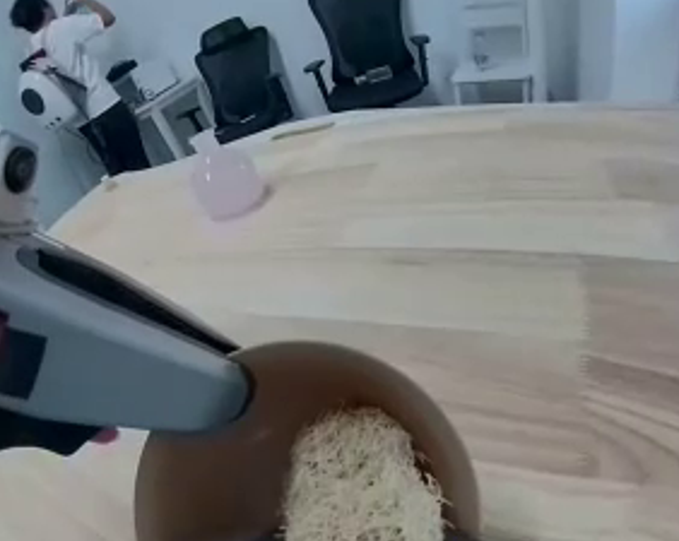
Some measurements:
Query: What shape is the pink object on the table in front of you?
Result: Round with a narrow neck
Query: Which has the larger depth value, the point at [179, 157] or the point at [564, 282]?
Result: The point at [179, 157]
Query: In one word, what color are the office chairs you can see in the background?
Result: Black
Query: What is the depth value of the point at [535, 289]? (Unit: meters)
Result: 0.210 m
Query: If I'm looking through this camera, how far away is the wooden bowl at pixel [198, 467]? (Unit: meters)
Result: 0.108 m
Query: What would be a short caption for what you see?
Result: Dry noodles in a bowl
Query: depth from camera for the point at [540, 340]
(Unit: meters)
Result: 0.181 m
